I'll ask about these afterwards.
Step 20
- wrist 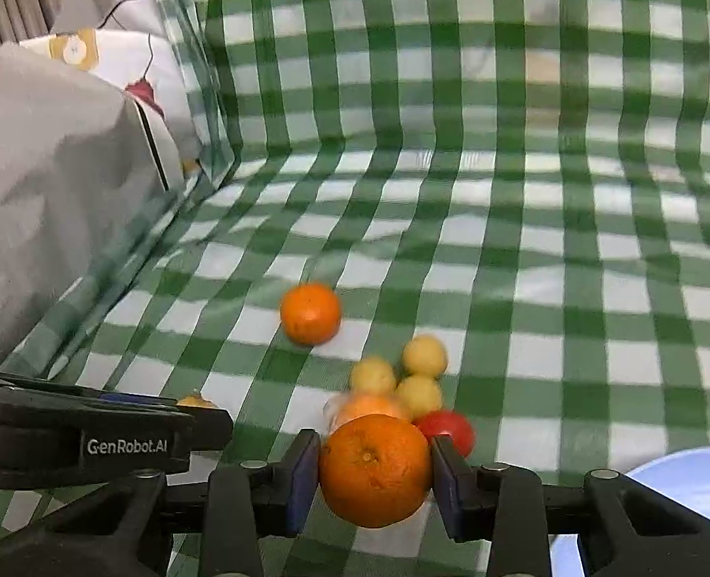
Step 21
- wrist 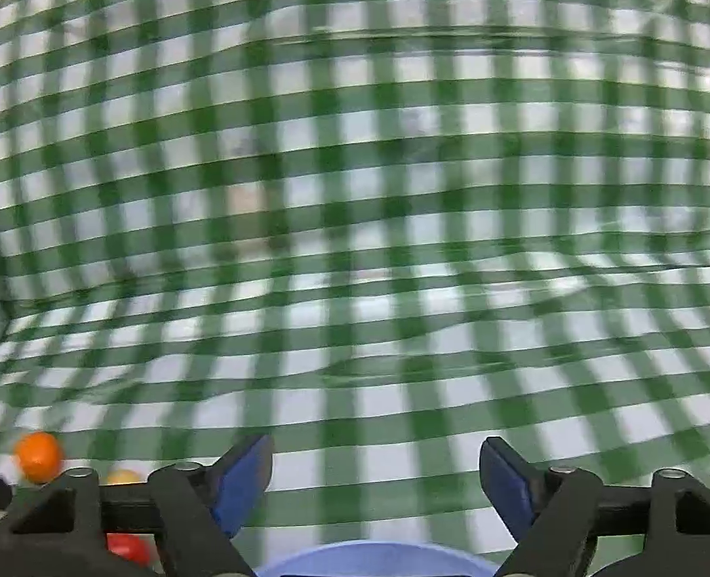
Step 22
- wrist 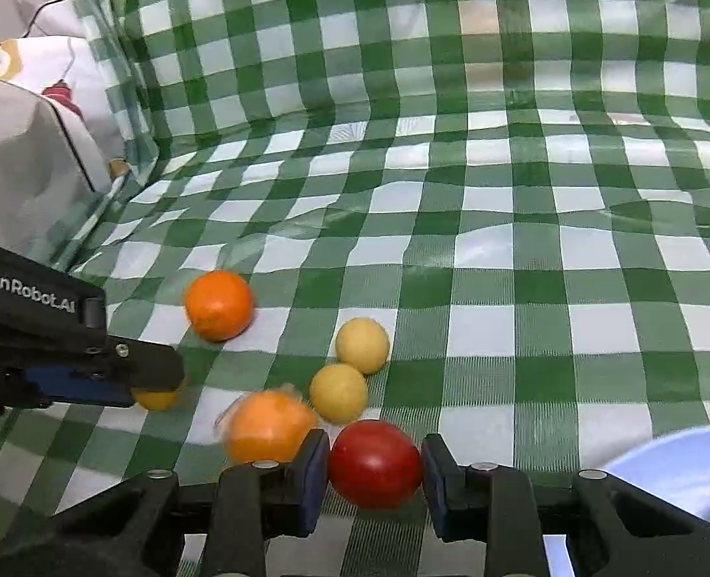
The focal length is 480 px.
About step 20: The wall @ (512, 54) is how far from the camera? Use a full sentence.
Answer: The wall @ (512, 54) has a depth from the camera of 0.416 meters.
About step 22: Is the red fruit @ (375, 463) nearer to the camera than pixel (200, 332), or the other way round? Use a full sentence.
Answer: Out of pixel (200, 332) and the red fruit @ (375, 463), closest to the camera is the red fruit @ (375, 463).
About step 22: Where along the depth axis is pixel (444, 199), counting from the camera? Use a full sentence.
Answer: Measured from the camera, pixel (444, 199) is 0.326 meters away.
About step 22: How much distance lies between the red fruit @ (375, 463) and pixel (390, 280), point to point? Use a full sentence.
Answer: The estimated distance from pixel (390, 280) to the red fruit @ (375, 463) is 0.162 meters.
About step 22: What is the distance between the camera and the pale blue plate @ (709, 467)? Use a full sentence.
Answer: Measured from the camera, the pale blue plate @ (709, 467) is 0.142 meters away.
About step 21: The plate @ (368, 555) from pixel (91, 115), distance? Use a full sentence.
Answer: The segment joining the plate @ (368, 555) and pixel (91, 115) has a length of 0.499 meters.
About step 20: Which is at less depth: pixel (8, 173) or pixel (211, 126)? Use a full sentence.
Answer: Comparing pixel (8, 173) with pixel (211, 126), the nearer to the camera is pixel (8, 173).
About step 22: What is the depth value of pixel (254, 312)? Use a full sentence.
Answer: From the look of it, pixel (254, 312) is 0.284 meters from the camera.
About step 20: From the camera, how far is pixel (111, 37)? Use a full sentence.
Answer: Seen from the camera, pixel (111, 37) lies at a depth of 0.473 meters.
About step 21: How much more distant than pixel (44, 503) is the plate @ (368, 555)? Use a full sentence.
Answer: The range offset of the plate @ (368, 555) beyond pixel (44, 503) is 0.161 meters.
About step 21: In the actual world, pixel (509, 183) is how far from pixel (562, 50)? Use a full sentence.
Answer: The Euclidean distance from pixel (509, 183) to pixel (562, 50) measures 0.163 meters.
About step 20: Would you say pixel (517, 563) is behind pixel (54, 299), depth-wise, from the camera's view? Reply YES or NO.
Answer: NO
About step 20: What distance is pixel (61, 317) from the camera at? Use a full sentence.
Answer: Pixel (61, 317) is at a depth of 0.335 meters.
